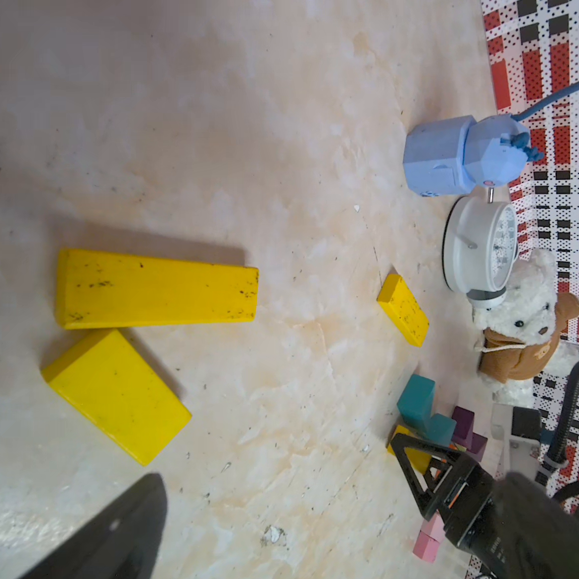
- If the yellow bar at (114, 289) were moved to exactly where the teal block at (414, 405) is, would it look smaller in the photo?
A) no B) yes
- B
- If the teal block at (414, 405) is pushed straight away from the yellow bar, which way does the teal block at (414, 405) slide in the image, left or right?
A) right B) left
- A
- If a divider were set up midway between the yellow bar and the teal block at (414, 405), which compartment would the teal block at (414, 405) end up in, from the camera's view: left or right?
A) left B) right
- B
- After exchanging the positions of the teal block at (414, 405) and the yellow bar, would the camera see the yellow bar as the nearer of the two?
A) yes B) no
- B
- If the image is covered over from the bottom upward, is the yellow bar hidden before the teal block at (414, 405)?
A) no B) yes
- A
